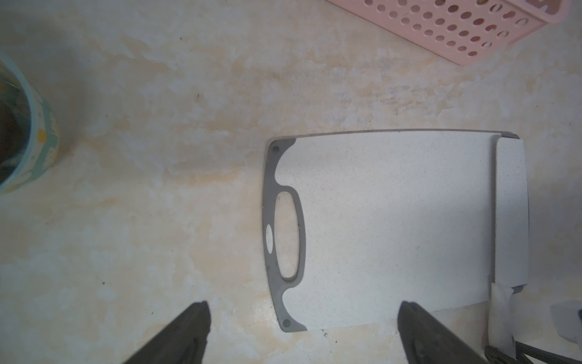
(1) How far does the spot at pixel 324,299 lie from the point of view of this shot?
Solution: about 22.6cm
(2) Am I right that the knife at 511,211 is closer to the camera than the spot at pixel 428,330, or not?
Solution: no
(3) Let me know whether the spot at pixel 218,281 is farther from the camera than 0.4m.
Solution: no
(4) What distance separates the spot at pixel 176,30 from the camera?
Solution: about 20.2cm
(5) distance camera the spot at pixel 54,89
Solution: about 18.6cm
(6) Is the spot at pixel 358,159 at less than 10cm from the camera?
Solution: no
